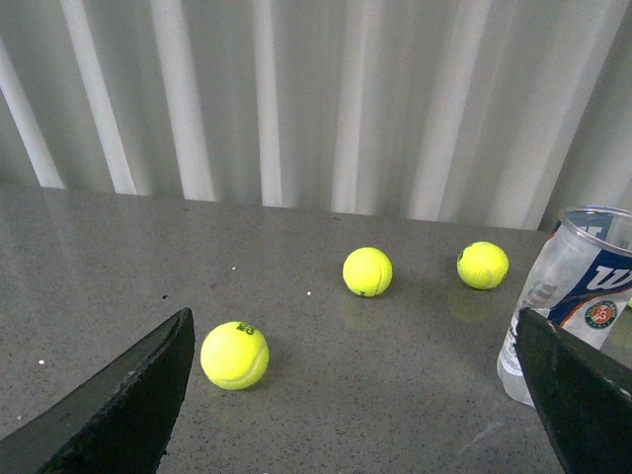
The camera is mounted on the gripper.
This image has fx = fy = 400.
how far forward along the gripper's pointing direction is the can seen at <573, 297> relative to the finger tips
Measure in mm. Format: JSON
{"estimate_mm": 189}

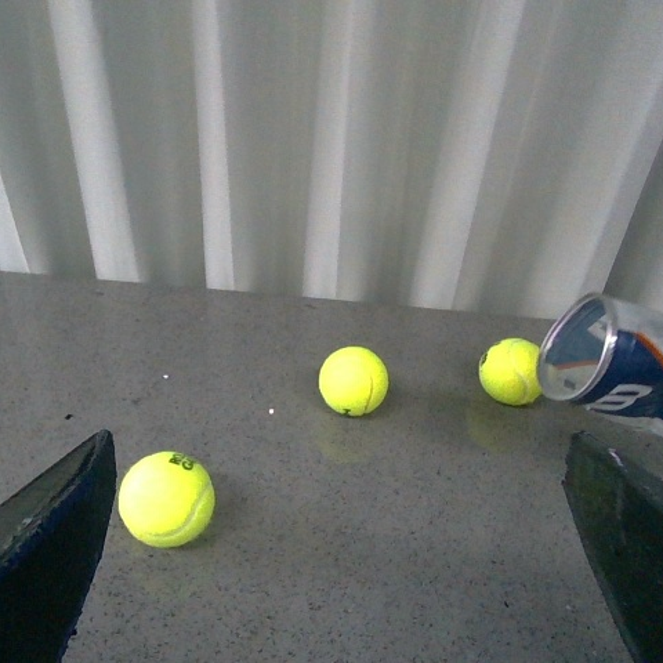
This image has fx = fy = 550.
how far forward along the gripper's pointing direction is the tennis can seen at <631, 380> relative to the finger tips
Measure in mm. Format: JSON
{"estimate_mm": 194}

